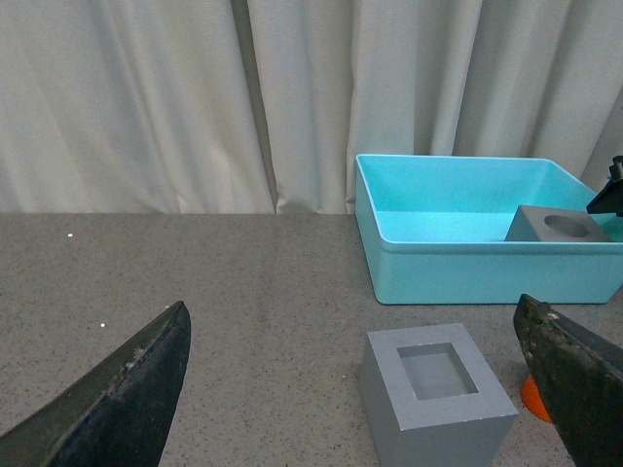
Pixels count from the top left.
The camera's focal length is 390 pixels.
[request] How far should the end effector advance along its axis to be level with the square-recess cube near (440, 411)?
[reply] Approx. 10.1 cm.
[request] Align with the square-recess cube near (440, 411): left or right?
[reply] Right, I think.
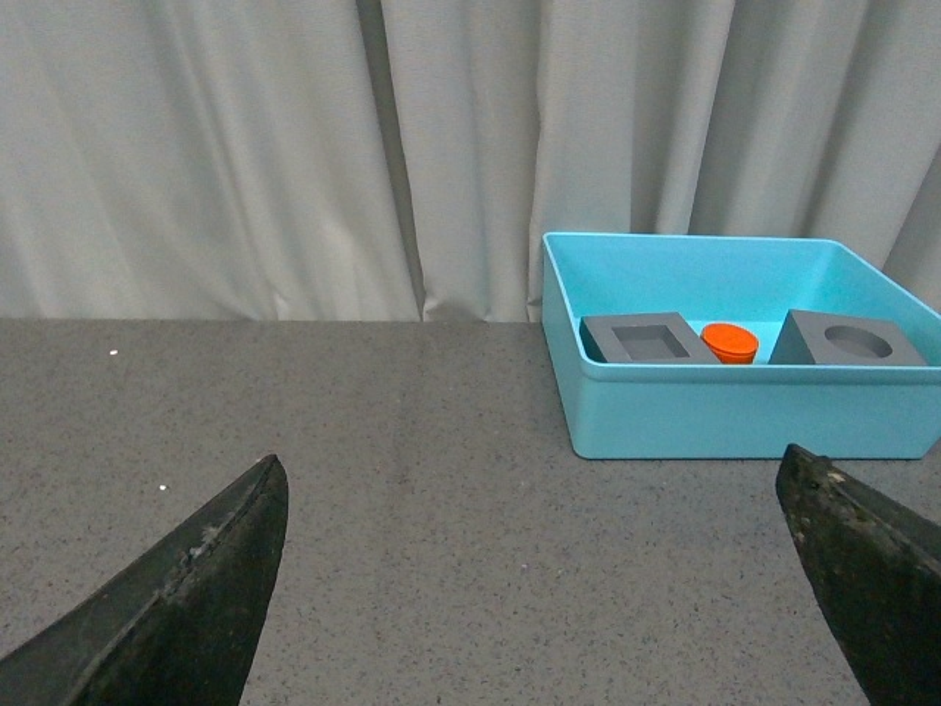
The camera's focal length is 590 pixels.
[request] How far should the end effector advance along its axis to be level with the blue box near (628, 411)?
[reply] Approx. 28.8 cm.
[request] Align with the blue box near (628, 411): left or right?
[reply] Right, I think.
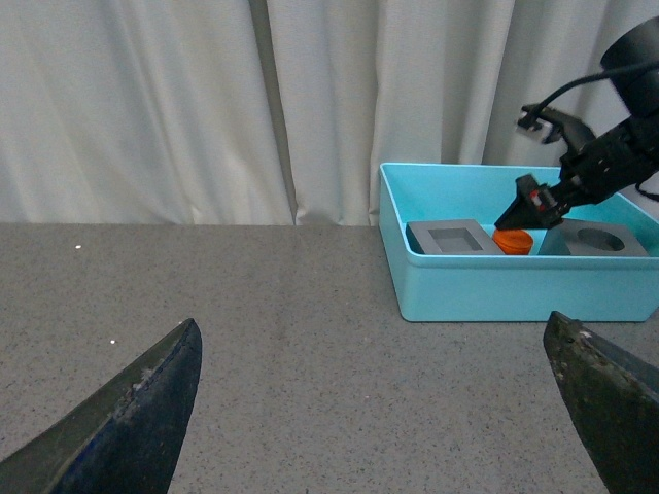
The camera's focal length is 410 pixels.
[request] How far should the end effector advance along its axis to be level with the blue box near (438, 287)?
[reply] Approx. 28.7 cm.
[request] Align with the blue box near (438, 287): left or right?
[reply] Right, I think.
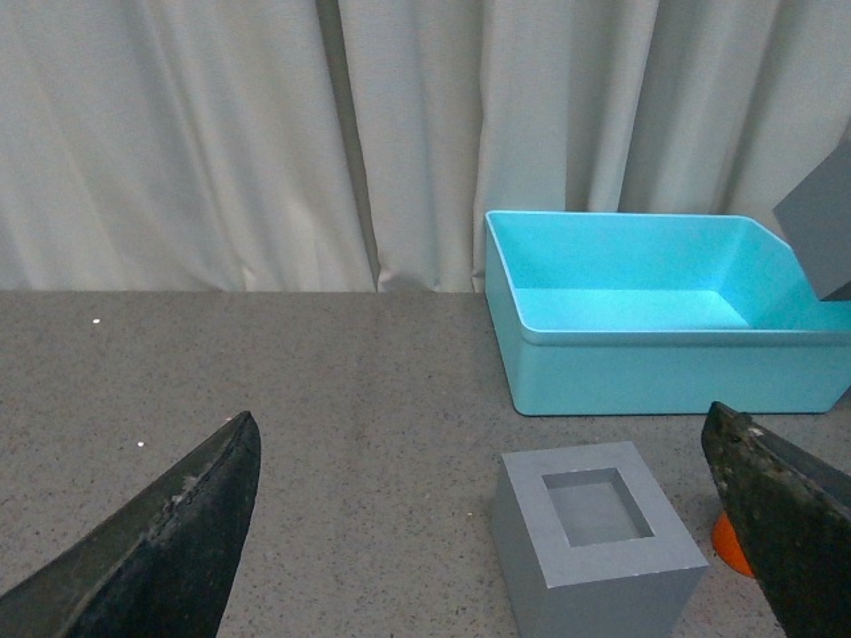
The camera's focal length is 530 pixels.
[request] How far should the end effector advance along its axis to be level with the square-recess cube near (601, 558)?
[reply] Approx. 10.2 cm.
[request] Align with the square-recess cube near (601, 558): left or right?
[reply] Right, I think.
